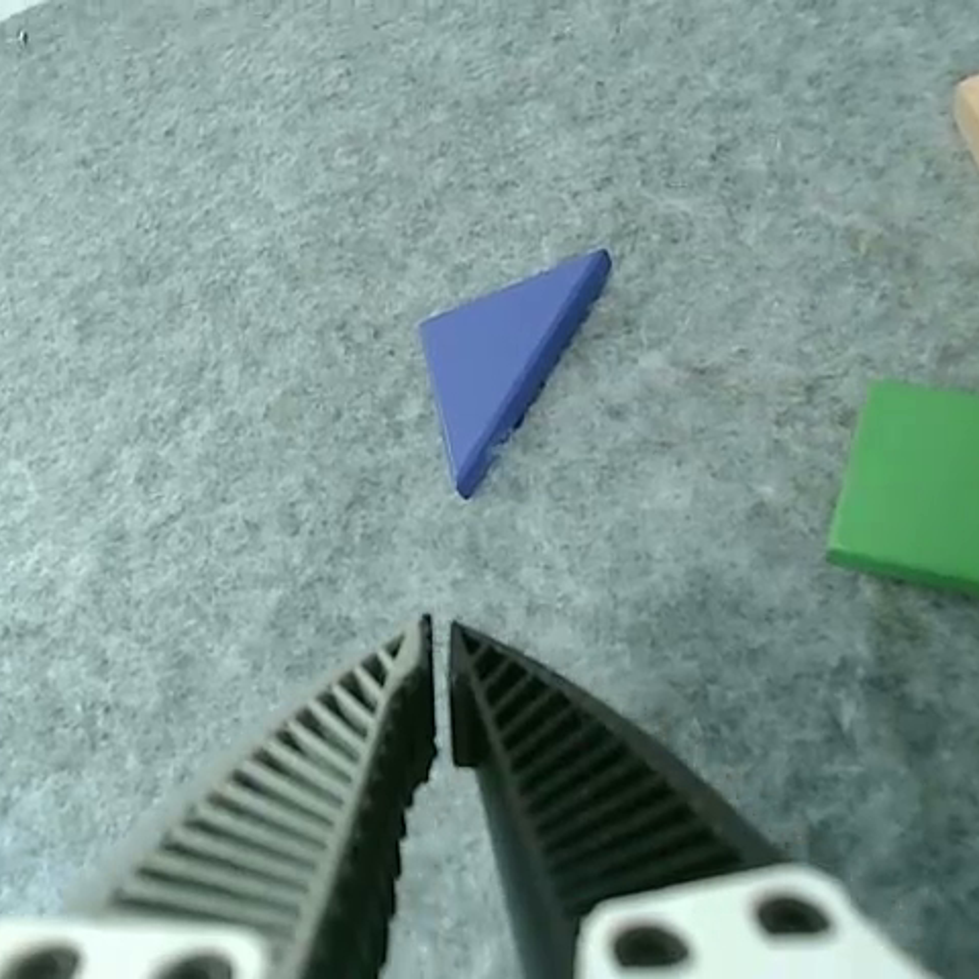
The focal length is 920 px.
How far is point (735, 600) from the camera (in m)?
0.170
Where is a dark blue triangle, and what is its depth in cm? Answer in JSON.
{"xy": [508, 364], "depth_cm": 20.2}
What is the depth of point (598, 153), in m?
0.227
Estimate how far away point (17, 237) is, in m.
0.280
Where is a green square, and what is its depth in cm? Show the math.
Location: (955, 492)
Endpoints: (936, 586), (972, 393)
Size in the image = sqrt((972 - 936)^2 + (586 - 393)^2) = 196 px
Physical size ≈ 3.5 cm
Distance from the camera = focal length * physical size / size in the image = 920 * 3.5 / 196 = 16.4 cm
